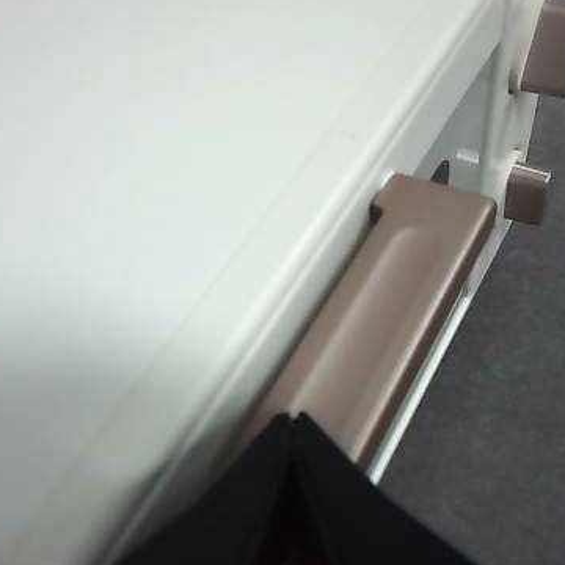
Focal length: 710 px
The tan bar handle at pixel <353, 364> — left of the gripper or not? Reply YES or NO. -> NO.
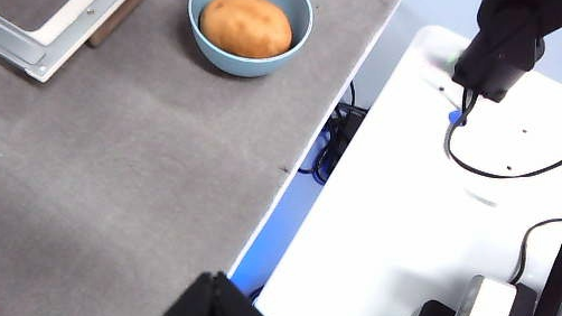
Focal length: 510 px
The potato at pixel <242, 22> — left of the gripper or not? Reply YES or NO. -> NO.
